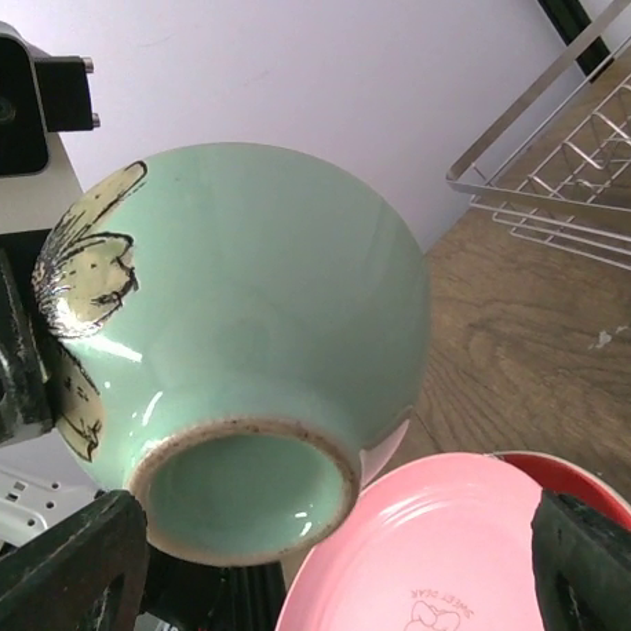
Hey, how wide's the cup at (230, 290), in cm?
=> 9.7 cm
From the camera's point of view, is the cup at (230, 290) or the plate at (423, 577) farther away?
=> the plate
